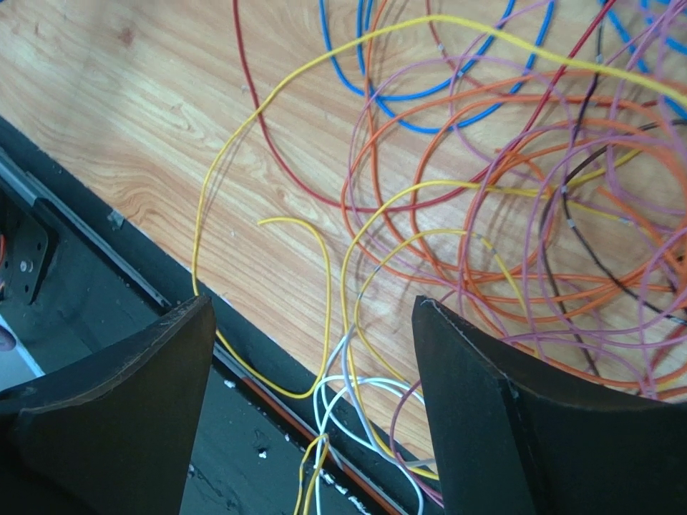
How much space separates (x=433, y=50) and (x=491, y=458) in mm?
185

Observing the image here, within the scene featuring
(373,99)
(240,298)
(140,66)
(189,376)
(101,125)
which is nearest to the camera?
(189,376)

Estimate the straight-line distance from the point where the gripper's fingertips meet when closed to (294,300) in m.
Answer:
0.10

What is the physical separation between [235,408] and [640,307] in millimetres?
211

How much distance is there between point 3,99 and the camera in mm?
413

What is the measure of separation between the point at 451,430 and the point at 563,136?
0.13 meters

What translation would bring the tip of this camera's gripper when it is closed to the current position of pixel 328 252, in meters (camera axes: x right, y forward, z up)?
(0.002, 0.092, 0.019)

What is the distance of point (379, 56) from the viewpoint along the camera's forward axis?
0.23m

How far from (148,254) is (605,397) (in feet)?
1.04

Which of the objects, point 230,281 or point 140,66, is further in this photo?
point 140,66

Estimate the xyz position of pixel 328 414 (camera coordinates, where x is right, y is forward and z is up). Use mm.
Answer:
(-8, 241, -82)

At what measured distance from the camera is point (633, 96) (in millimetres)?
176

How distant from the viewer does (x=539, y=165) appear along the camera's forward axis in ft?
0.63

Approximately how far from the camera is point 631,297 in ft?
0.57

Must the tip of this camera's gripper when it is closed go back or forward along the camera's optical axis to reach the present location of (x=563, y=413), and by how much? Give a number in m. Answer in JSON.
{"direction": "back", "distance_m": 0.089}

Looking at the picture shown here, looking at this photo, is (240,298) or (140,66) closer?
(240,298)

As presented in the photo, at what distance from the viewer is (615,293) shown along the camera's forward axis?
17.7 centimetres

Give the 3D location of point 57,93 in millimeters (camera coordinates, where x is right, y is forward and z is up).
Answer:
(-239, 367, 137)

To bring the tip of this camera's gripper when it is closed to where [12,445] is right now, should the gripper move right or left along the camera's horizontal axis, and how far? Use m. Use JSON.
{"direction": "left", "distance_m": 0.027}

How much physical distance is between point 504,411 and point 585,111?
0.15m

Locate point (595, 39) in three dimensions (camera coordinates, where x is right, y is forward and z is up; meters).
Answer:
(0.096, 0.183, 0.084)

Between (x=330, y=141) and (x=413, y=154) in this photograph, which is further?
(x=330, y=141)

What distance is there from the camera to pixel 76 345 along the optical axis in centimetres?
34.4

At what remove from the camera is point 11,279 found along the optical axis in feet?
1.25

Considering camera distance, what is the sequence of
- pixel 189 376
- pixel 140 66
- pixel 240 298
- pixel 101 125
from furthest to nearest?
pixel 101 125 → pixel 140 66 → pixel 240 298 → pixel 189 376

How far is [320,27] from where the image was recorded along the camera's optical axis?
0.24 m

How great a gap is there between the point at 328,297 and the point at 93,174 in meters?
0.23
